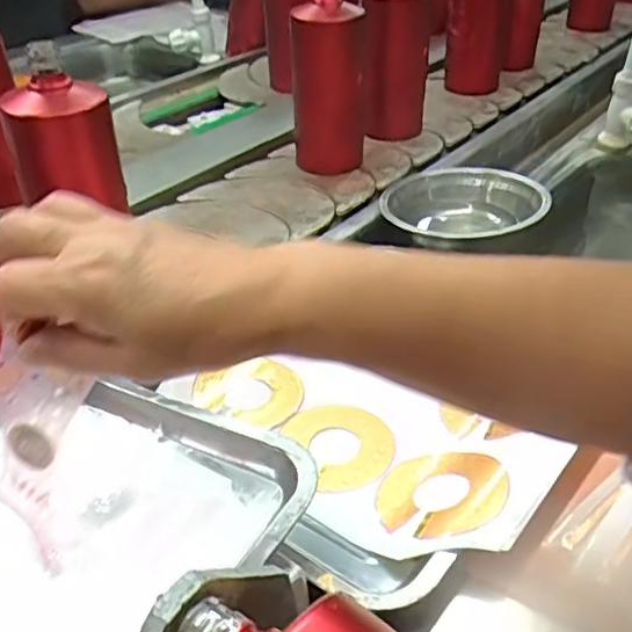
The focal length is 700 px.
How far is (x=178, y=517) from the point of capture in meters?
0.40

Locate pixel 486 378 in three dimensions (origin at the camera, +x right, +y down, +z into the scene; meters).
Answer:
(0.074, 0.027, 0.302)

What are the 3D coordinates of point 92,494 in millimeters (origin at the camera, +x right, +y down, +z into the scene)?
(-132, 105, 411)

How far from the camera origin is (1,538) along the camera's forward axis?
0.38 m

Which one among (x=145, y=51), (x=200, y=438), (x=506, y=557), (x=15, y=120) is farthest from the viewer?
(x=145, y=51)

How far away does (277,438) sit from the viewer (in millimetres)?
415

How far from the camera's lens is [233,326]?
11.29 inches

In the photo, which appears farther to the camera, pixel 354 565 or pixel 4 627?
pixel 354 565

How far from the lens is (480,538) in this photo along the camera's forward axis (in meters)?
0.39

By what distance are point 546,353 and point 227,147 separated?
80.2 cm

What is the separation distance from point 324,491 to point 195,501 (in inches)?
3.79

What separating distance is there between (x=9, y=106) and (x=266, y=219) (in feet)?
0.93

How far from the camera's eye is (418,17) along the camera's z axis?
0.85 m

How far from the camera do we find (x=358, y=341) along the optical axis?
291 millimetres

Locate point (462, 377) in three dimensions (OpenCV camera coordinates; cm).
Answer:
(6.4, 2.7, 30.3)

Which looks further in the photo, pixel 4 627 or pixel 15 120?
pixel 15 120

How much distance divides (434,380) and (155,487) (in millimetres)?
197

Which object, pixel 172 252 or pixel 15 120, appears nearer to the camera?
pixel 172 252

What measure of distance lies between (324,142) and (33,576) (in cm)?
62.2

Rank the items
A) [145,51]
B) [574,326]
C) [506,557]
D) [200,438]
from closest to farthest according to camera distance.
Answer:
[574,326] < [506,557] < [200,438] < [145,51]

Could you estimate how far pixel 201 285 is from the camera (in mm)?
286

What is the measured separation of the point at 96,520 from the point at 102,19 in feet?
5.91

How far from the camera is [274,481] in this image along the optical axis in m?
0.40
